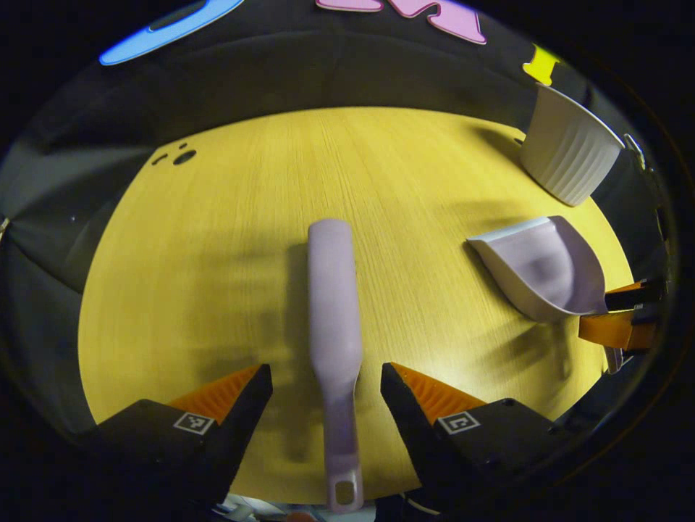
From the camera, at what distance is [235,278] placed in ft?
0.748

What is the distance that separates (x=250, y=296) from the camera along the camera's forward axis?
0.218 meters

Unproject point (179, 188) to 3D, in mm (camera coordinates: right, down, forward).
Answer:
(-283, -145, 301)

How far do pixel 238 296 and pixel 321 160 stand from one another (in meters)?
0.259

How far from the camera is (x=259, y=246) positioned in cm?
24.9

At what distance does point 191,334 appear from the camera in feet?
0.630

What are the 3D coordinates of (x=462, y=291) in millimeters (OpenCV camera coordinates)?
(129, 37, 233)

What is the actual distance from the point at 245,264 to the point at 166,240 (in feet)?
0.471

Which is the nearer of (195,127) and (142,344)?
(142,344)

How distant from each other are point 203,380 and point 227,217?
22.7 centimetres

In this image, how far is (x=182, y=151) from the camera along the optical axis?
36.9 cm

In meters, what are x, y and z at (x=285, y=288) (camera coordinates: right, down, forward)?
(-0.062, 0.031, 0.225)

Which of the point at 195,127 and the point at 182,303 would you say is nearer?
the point at 182,303

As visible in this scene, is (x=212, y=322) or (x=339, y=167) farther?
(x=339, y=167)

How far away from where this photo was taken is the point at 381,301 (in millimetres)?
223

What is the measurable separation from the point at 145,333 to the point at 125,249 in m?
0.173

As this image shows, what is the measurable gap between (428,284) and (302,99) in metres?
0.499

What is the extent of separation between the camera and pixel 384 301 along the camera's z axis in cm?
22.3

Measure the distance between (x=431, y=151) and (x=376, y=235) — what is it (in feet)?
0.824

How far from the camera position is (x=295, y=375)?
0.182 metres

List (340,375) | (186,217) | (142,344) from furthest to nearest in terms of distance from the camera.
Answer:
(186,217) > (142,344) > (340,375)

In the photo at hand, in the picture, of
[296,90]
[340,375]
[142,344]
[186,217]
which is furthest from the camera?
[296,90]

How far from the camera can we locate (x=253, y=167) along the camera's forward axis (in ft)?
1.056
